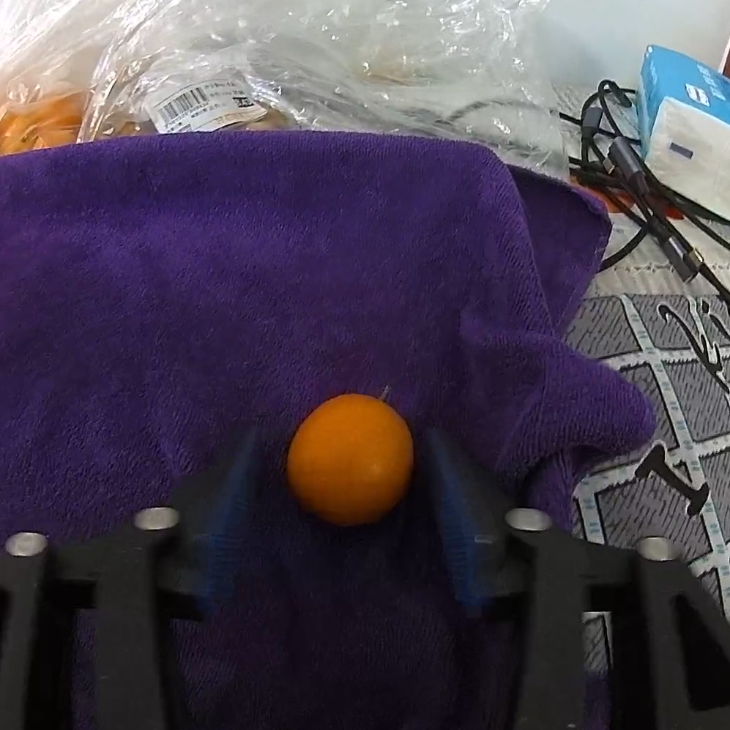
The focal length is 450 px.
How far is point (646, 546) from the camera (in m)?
0.062
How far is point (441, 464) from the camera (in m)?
0.095
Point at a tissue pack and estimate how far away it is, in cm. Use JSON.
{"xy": [705, 142], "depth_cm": 17.6}
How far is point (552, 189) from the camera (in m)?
0.160
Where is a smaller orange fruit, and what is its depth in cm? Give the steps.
Location: (351, 455)
Opposite edges: (305, 507), (398, 414)
Span in pixels = √((398 - 305)² + (507 - 414)²) = 132 px
Physical span ≈ 3.2 cm
Distance = focal length · physical span / span in pixels = 450 · 3.2 / 132 = 10.9 cm
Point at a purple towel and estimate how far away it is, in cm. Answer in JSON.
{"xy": [115, 304], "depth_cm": 15.7}
